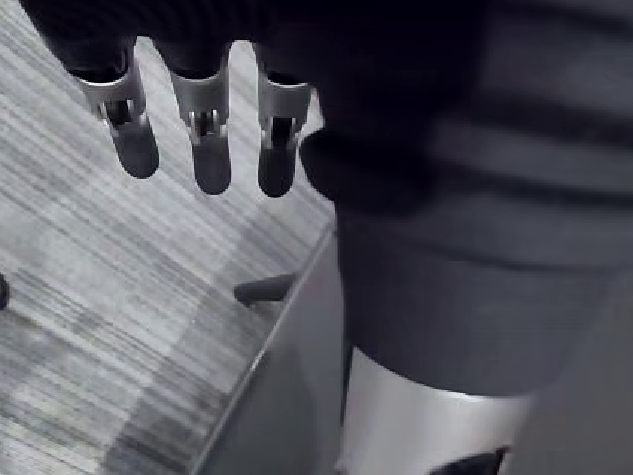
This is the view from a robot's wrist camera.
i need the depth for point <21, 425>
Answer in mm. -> 506 millimeters
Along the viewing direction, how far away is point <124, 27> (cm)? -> 7.6 centimeters
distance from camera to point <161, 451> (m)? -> 0.591 meters
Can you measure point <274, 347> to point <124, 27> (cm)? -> 37.7 centimeters
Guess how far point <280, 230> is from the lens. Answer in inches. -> 27.6 inches
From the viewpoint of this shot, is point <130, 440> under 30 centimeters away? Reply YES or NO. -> NO
